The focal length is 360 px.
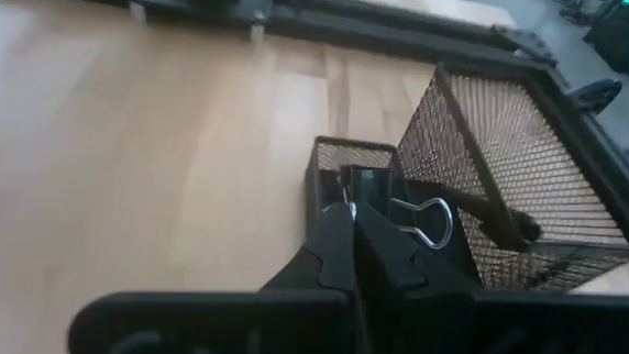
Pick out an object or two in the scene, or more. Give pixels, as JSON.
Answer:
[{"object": "black mesh organizer", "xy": [501, 183]}, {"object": "small black binder clip", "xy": [372, 185]}]

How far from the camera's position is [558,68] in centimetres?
38.4

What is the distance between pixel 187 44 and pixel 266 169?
15.4 cm

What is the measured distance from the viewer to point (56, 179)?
204mm

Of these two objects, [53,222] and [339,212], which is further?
[53,222]

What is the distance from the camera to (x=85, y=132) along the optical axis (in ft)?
0.75

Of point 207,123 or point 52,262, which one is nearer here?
point 52,262

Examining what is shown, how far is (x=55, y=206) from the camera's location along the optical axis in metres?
0.20

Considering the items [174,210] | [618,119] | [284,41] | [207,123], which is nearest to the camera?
[174,210]

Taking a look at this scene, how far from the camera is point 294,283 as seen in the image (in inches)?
2.46

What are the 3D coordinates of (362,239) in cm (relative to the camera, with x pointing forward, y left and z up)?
(8.4, -1.1, -1.5)

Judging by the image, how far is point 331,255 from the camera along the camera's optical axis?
0.241ft

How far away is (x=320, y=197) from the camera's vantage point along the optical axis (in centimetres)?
20.5

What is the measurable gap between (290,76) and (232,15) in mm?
76

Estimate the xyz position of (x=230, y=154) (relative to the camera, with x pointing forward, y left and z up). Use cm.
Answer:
(24.3, 5.7, 1.5)

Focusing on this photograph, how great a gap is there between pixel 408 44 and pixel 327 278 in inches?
13.86

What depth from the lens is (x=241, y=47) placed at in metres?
0.33

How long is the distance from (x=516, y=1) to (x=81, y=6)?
136.82 inches
